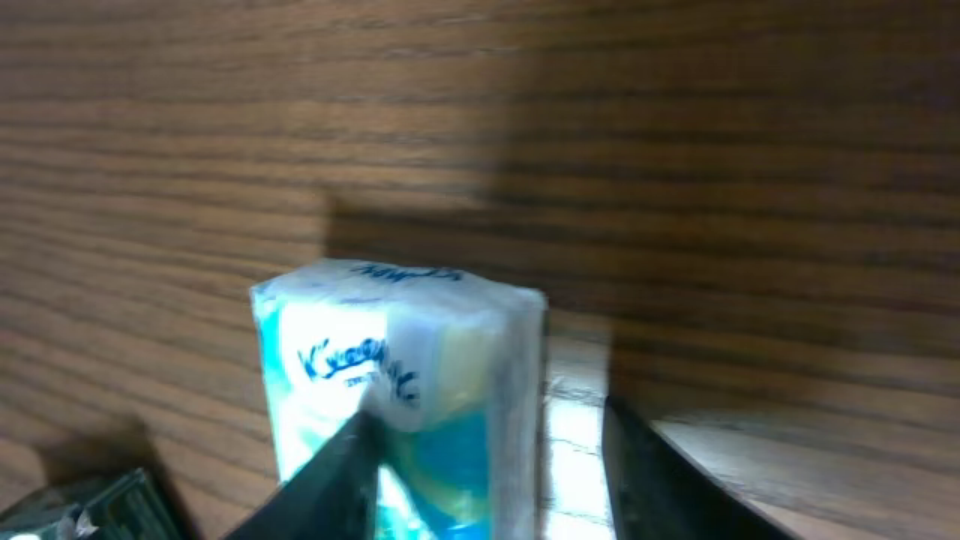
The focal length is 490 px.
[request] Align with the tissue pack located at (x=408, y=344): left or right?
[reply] left
